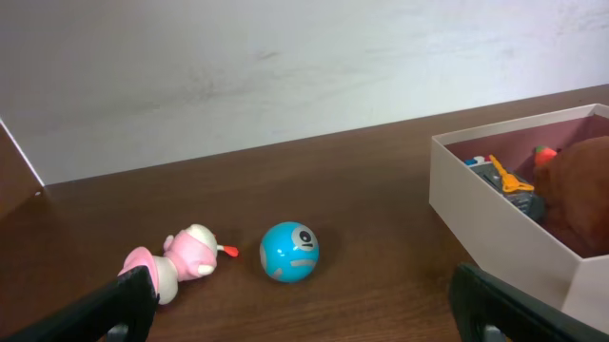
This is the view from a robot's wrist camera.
Would the left arm have the shorter reach to the yellow toy at 512,184, if arms stood at the photo's left and right edges?
A. no
B. yes
A.
Is the yellow toy at 512,184 the wrong answer to 'which is more to the right in this image, the yellow toy at 512,184 or the blue ball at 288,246?'
A. no
B. yes
A.
A vertical partition drawn in the image halfway between the pink toy at 186,264 and the blue ball splits the picture in two. Which part holds the pink toy at 186,264: left or right?
A. left
B. right
A.
If the photo is cropped starting at the upper edge, would the pink toy at 186,264 be removed before the yellow toy at 512,184?
A. no
B. yes
A.
